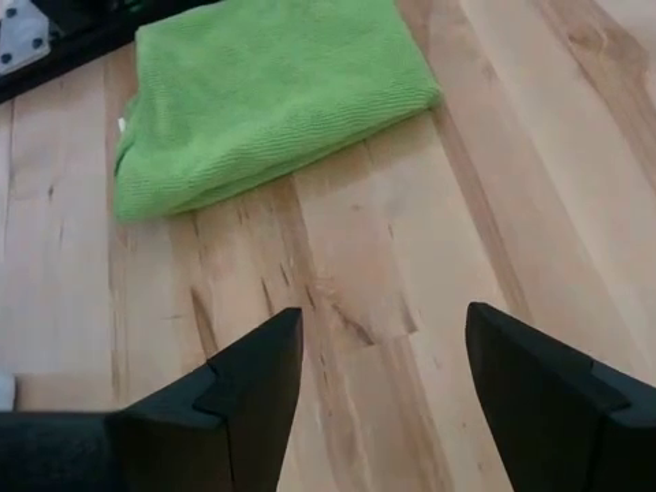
The range from the camera to the spot at pixel <58, 125> is 36.0 cm.
Of the spot at pixel <160, 228> and the spot at pixel <541, 86>, the one farther from the camera is the spot at pixel <160, 228>.
The direct distance between the spot at pixel <386, 472> and the spot at pixel <58, 125> works out to 35.2 cm.
